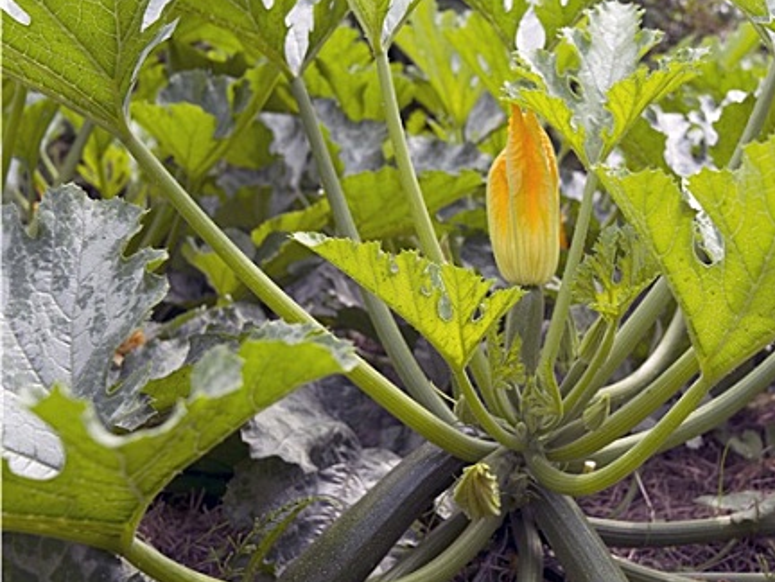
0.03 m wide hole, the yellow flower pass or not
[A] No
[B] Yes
A
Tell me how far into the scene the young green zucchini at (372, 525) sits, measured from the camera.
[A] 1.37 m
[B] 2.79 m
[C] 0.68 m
A
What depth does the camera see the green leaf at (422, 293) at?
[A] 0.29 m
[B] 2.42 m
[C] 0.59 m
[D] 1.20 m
D
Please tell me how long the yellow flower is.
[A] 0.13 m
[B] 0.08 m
A
